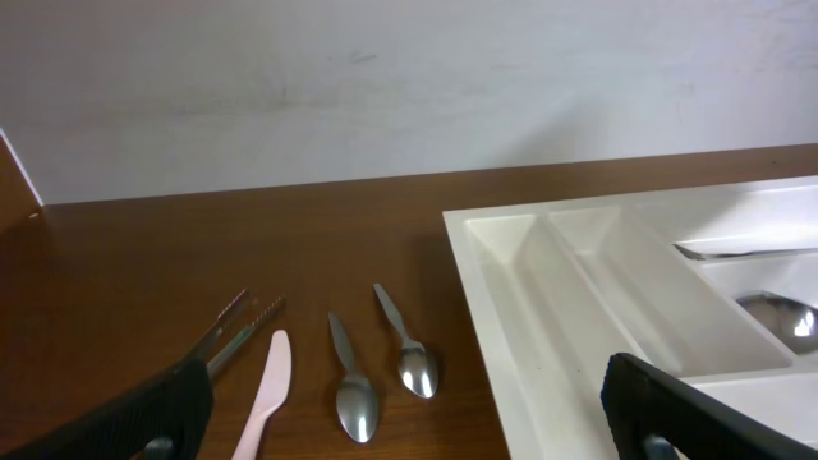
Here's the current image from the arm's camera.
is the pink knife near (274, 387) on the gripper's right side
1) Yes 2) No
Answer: 2) No
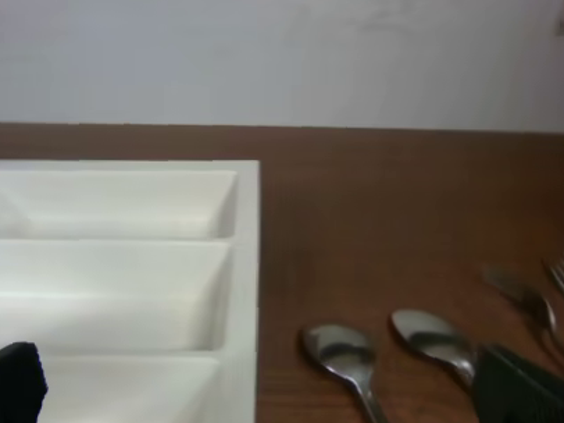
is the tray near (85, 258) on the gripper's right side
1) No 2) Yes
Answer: 1) No
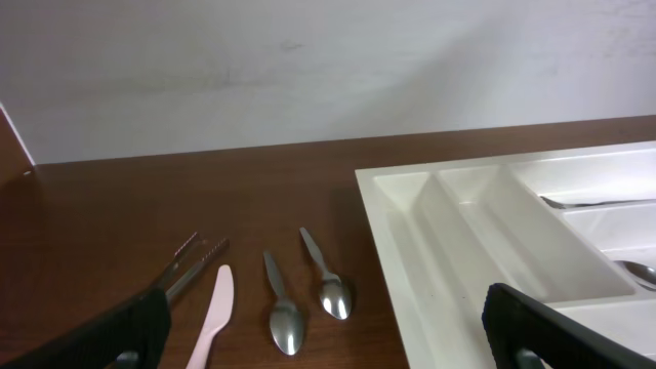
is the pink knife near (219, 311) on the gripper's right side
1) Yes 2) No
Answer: 2) No
